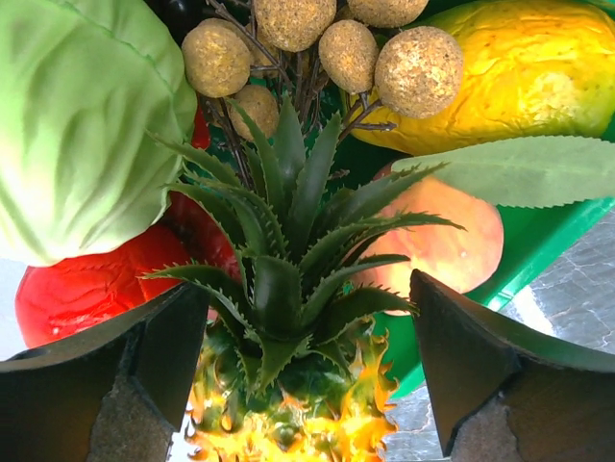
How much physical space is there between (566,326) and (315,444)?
0.208 metres

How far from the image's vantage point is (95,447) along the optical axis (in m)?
0.072

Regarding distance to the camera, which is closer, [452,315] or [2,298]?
[452,315]

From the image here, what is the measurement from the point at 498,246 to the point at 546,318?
0.136 metres

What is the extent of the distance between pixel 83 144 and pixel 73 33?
0.027m

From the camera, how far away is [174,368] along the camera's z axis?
0.107m

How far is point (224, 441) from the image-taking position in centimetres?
15.5

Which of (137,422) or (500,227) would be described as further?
(500,227)

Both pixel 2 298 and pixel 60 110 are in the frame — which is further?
pixel 2 298

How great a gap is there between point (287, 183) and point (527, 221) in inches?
4.61

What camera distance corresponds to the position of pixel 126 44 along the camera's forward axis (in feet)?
0.328

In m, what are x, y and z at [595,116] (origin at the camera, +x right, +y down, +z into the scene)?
(0.096, -0.039, 0.127)

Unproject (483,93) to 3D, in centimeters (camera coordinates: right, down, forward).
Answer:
(5.8, -4.7, 12.7)

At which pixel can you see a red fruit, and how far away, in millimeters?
(87, 290), 149 millimeters

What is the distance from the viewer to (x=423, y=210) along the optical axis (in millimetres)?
160

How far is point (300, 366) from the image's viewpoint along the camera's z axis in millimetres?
148

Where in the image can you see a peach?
[447, 245]

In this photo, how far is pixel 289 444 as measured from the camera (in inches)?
5.78

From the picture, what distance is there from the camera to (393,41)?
0.382 feet

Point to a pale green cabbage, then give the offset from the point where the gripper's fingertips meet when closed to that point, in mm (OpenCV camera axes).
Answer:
[78,126], offset (-57, -45, -55)

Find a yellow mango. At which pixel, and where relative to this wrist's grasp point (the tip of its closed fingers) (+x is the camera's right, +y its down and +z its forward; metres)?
(519,78), offset (0.070, -0.069, -0.027)
